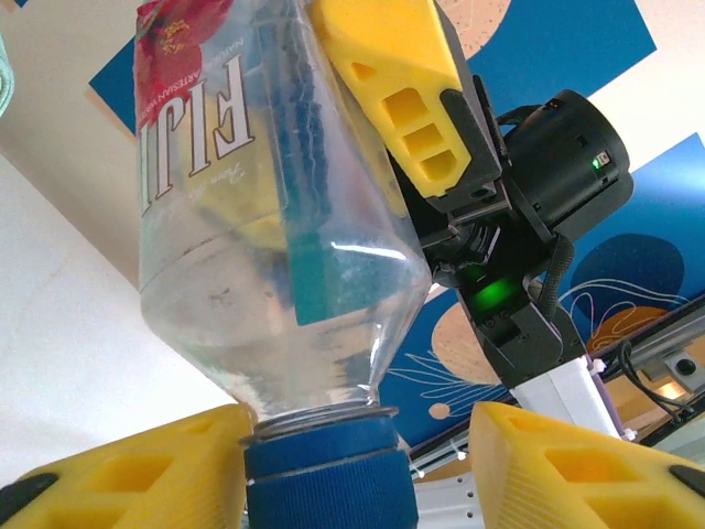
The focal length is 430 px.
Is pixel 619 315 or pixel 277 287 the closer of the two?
pixel 277 287

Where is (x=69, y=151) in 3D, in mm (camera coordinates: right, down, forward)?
(-402, -159, 609)

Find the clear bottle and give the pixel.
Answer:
(264, 220)

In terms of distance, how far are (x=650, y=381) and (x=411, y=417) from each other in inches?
15.06

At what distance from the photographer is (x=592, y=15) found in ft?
1.728

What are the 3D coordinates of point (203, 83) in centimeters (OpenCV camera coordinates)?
(-3.2, -3.8, 9.1)

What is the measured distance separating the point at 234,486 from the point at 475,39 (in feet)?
1.940

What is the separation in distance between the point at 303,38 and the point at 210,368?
0.071 meters

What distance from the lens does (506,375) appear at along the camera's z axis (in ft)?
0.897

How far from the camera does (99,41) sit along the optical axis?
559 millimetres

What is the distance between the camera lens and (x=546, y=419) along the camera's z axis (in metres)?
0.080

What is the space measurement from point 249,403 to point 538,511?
51 mm

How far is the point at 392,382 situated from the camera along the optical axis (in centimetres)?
72.8

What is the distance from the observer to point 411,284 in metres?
0.090

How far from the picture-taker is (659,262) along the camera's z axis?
0.637 metres

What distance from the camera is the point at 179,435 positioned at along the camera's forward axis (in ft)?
0.247

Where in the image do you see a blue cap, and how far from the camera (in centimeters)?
[324, 485], 7.1 centimeters

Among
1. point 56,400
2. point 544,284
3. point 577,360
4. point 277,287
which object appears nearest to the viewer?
point 277,287

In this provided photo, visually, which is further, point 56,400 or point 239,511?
point 56,400
